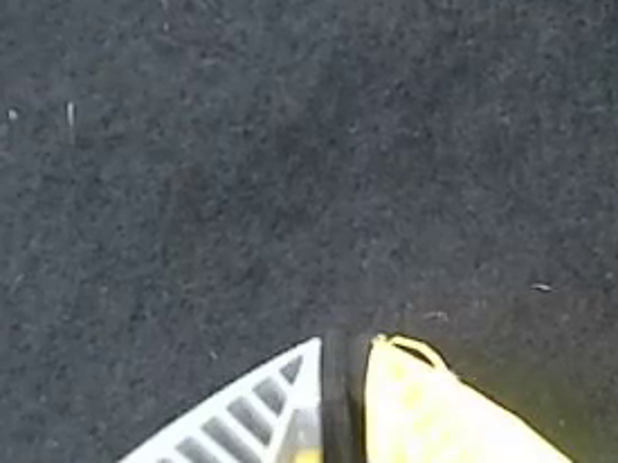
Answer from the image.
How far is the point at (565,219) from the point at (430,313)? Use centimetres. 2.6 centimetres
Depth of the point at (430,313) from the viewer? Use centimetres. 15.4 centimetres
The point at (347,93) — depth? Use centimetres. 15.7 centimetres
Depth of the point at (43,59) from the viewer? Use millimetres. 156 millimetres
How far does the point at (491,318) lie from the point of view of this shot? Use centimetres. 15.4 centimetres
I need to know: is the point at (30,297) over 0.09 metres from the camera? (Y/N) Y
